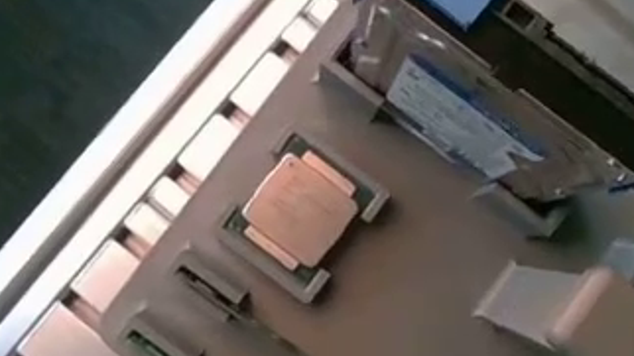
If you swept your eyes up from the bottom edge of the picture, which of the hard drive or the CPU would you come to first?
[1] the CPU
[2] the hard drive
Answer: 1
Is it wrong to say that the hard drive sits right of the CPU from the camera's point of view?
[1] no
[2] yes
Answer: 1
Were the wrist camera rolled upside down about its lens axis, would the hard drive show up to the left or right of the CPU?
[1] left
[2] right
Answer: 1
